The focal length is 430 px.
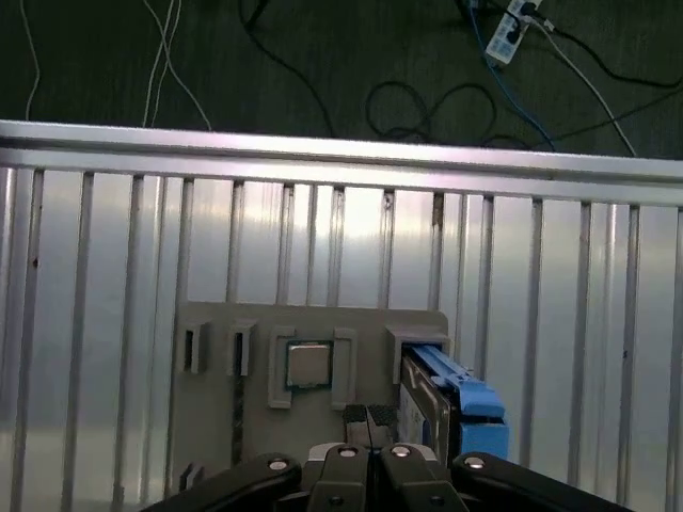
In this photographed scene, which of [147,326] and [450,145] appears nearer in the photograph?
[147,326]

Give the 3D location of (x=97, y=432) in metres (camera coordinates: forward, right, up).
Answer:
(0.331, -0.191, -0.136)

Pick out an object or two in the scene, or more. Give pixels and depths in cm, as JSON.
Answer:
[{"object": "small square chip", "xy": [310, 365], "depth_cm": 31.6}, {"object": "disk", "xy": [435, 403], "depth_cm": 19.8}]

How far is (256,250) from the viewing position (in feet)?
1.10

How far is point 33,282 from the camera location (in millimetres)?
338

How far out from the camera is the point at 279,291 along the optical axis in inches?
13.28

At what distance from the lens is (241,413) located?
32.1 cm

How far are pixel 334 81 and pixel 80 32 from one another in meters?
0.74

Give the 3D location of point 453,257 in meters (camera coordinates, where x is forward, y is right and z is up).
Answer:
(0.337, 0.091, 0.003)

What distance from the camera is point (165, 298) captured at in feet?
1.10

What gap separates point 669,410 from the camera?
337 mm

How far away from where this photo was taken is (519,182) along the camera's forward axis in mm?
339

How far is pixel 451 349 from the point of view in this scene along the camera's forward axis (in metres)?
0.34

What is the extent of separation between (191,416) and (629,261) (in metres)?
0.37

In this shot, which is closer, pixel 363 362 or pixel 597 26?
pixel 363 362

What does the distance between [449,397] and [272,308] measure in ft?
0.56

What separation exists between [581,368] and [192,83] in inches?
47.01

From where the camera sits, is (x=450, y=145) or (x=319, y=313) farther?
(x=450, y=145)
